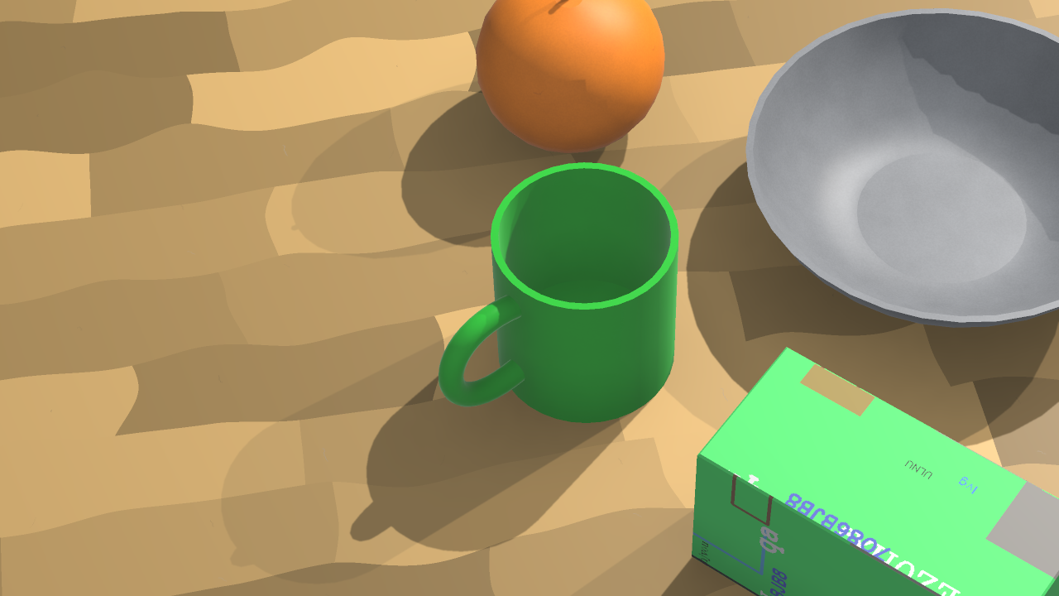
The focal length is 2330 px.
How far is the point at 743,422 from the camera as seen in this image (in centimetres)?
84.8

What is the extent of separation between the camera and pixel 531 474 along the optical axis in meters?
0.923

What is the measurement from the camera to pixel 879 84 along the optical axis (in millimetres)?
1016

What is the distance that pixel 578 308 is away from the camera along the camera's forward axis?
0.877m

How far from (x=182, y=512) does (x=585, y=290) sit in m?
0.191

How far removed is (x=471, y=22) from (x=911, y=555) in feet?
1.229

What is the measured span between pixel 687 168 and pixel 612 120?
0.051 m

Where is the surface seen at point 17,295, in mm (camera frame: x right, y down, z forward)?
(-216, -1, 984)

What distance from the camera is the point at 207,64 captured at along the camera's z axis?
106.1 centimetres

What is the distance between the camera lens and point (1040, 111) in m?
1.006

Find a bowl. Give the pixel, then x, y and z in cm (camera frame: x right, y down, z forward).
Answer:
(918, 165), at (16.9, -5.8, 100.8)

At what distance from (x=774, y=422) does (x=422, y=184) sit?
23.6 cm

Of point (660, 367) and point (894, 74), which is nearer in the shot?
point (660, 367)

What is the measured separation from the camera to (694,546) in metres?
0.890

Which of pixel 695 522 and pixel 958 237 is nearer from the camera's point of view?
pixel 695 522

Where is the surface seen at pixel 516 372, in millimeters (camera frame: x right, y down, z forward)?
(-5, 29, 925)

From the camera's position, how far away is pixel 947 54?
101.6 cm

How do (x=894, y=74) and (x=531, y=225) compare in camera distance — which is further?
(x=894, y=74)
